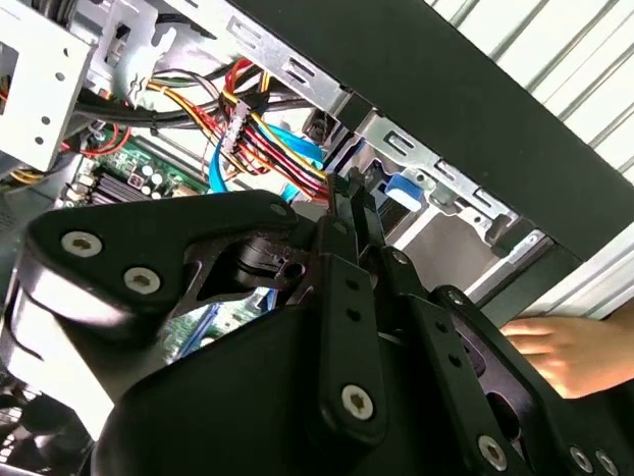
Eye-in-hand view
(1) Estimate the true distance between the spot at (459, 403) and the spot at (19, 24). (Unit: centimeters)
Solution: around 18.0 cm
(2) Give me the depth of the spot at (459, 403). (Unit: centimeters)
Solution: around 7.4 cm
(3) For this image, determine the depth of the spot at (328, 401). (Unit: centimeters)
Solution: around 6.2 cm
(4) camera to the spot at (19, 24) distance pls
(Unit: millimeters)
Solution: around 140 mm
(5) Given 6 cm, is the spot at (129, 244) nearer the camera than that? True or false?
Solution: false
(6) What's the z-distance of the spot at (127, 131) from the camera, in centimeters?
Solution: around 29.5 cm
